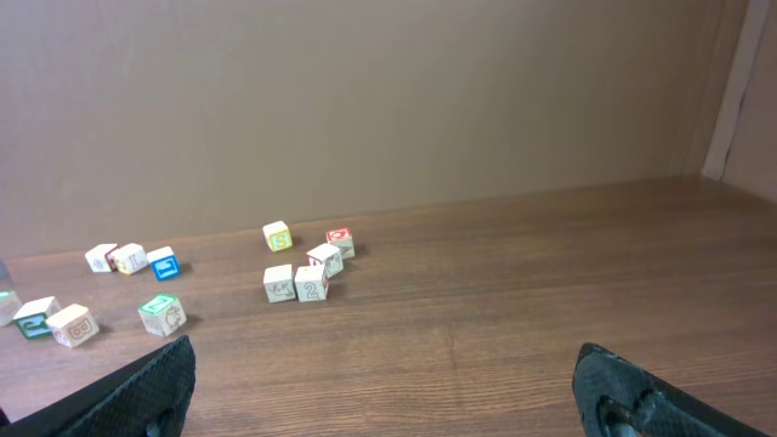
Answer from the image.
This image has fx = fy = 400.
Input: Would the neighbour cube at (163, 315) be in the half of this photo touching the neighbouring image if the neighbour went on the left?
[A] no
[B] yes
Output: B
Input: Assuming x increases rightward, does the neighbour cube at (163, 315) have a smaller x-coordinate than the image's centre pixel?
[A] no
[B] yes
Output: B
